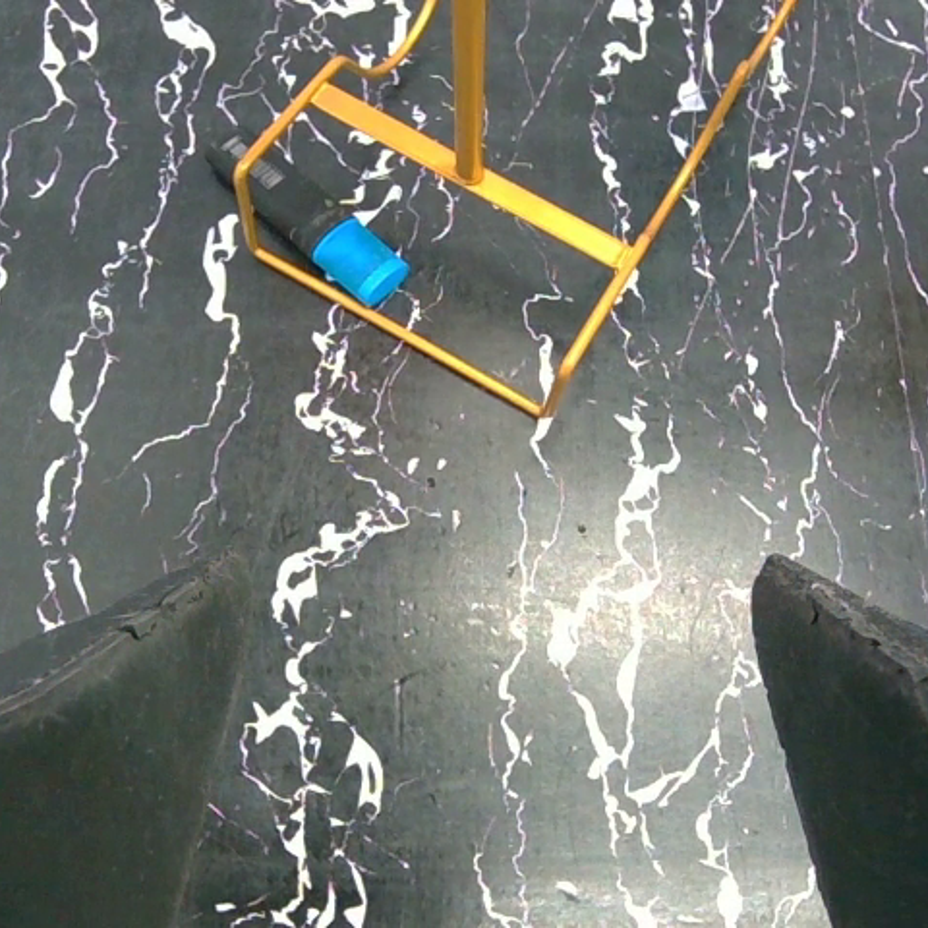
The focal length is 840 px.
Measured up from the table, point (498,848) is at 0.0 centimetres.
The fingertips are 18.0 centimetres off the table.
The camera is 32.7 centimetres above the table.
